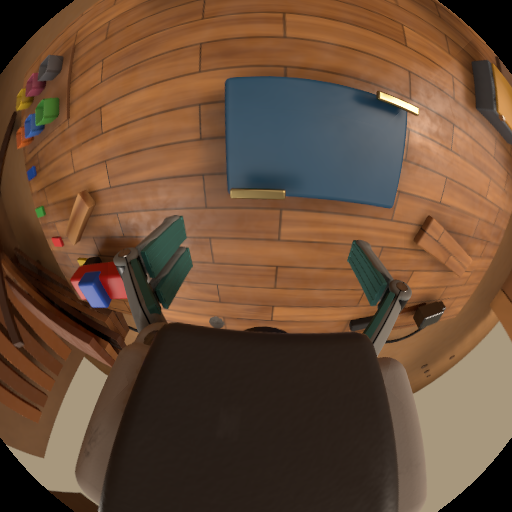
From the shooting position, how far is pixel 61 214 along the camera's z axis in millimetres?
337

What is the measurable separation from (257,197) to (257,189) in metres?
0.010

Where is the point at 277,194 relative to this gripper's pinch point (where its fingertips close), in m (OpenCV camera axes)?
(0.017, -0.068, 0.091)

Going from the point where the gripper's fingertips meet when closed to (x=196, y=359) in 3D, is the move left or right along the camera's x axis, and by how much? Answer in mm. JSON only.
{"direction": "left", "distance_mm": 16}

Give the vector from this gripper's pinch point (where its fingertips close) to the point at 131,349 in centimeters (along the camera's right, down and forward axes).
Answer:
(-4.2, 3.2, -9.4)

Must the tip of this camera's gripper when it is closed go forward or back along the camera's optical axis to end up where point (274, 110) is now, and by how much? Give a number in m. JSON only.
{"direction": "forward", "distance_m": 0.051}

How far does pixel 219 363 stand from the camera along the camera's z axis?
0.062ft

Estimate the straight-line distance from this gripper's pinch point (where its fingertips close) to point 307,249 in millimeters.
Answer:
234

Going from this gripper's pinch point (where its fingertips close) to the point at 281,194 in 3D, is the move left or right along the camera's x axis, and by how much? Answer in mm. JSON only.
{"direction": "right", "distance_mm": 22}

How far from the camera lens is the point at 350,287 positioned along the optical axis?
1.296 ft

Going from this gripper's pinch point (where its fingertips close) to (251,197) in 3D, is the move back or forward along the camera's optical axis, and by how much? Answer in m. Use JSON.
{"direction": "forward", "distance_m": 0.096}

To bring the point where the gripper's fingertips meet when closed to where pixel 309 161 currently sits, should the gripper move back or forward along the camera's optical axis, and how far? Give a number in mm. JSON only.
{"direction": "forward", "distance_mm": 85}

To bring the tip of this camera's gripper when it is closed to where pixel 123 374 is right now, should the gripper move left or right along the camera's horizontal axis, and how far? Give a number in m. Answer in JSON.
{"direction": "left", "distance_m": 0.041}

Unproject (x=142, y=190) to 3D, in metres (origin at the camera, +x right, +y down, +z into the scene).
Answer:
(-0.217, -0.125, 0.302)

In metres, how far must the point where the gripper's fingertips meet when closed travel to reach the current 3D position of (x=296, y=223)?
0.205

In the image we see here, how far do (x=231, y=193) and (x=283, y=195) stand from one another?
0.065 meters

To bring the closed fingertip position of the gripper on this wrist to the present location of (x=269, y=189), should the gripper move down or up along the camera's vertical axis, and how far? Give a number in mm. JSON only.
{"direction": "up", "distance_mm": 74}

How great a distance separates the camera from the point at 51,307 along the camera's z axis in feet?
1.470

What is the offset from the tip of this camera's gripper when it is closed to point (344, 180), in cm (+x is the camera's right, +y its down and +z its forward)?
(11.2, -9.6, 9.3)

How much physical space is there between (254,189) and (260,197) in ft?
0.041
